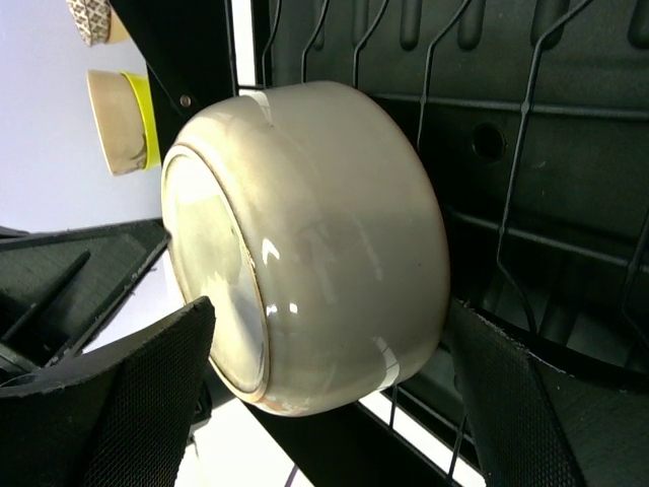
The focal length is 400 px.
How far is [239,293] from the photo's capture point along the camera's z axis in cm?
14.2

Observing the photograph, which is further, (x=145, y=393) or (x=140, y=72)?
(x=140, y=72)

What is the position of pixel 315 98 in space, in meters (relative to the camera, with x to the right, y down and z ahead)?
(-0.006, -0.052, 0.138)

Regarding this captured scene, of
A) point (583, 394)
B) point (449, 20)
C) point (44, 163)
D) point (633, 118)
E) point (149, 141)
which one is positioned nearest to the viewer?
point (583, 394)

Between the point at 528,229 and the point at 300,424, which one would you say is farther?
the point at 300,424

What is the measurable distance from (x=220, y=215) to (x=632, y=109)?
134 millimetres

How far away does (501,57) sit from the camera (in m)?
0.144

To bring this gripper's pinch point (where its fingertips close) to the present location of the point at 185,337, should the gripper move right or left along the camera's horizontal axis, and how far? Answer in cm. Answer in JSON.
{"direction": "left", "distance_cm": 4.5}

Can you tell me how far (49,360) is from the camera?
0.566 ft

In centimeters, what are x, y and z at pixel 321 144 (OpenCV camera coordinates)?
(-0.3, -3.3, 12.6)

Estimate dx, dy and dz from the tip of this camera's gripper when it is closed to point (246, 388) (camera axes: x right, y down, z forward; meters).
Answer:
(-0.032, 0.036, 0.005)

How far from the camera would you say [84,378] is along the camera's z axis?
3.08 inches

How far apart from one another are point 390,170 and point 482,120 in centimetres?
5.7

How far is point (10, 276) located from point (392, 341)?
0.167 metres

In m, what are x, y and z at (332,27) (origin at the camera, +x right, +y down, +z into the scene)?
(0.000, -0.114, 0.203)

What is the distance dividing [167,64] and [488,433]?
211mm

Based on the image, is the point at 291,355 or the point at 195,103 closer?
the point at 291,355

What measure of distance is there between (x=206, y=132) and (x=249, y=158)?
0.024 meters

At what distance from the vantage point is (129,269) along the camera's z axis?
186mm

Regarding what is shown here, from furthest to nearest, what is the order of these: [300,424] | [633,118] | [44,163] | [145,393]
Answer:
[44,163] > [300,424] > [633,118] > [145,393]

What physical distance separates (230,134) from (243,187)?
0.069ft

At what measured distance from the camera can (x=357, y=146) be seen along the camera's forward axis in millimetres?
128

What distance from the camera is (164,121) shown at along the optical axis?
0.211m

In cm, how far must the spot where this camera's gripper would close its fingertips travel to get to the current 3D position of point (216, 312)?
5.2

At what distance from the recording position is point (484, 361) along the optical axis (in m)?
0.116

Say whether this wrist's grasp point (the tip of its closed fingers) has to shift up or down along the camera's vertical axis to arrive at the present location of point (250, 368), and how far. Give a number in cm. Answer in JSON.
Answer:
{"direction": "down", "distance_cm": 2.6}

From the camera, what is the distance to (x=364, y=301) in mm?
124
